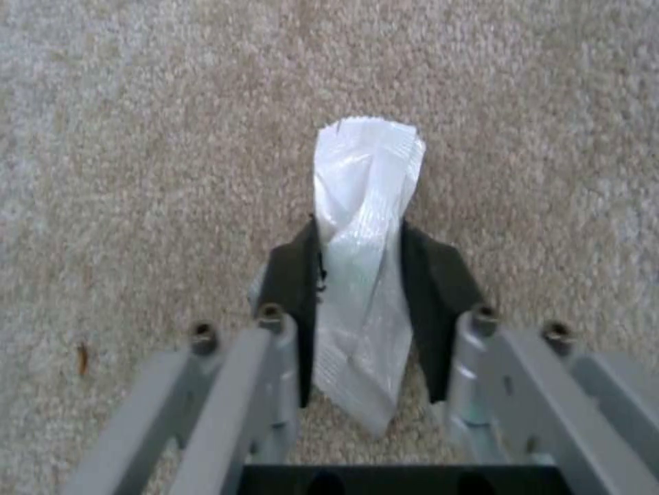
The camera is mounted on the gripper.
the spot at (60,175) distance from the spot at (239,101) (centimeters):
8.5
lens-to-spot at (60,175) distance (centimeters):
14.8
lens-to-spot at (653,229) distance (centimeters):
12.1
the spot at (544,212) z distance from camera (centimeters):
12.6
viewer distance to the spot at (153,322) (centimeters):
13.4
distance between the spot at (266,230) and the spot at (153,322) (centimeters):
5.3
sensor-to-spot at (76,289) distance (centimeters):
13.9
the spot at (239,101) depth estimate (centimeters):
14.7
